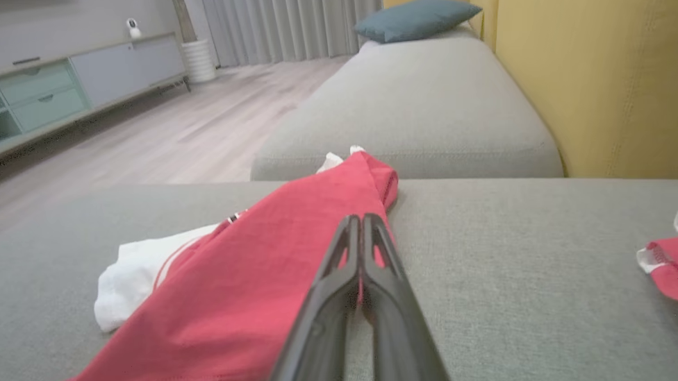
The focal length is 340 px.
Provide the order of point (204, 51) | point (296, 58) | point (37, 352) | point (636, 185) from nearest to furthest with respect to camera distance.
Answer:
point (37, 352), point (636, 185), point (204, 51), point (296, 58)

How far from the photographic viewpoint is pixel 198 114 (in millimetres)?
2346

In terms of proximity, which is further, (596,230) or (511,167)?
(511,167)

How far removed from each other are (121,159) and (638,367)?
2.06 metres

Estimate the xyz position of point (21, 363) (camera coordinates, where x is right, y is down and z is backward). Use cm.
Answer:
(-23.5, 12.8, -25.0)

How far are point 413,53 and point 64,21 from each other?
8.331 feet

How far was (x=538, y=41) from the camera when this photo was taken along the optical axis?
0.72 metres

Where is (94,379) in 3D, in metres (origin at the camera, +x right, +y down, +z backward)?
(-0.136, 0.105, -0.190)

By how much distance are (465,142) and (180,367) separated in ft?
1.62

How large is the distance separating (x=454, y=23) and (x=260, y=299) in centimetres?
165.1

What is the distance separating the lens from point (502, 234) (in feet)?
0.92

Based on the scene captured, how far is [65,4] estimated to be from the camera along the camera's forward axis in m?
2.38

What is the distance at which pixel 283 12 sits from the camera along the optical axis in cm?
361.1

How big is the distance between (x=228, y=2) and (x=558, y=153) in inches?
157.84

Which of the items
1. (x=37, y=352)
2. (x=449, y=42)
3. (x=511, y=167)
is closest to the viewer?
(x=37, y=352)

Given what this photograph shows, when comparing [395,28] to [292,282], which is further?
[395,28]

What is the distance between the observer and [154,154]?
1.78m

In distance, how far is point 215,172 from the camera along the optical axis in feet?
4.75

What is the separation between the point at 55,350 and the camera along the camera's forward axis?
10.06 inches

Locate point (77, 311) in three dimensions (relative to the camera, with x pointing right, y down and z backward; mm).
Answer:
(-217, 101, -287)

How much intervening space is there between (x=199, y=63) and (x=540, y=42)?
3.21 metres

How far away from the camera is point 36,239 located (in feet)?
1.40
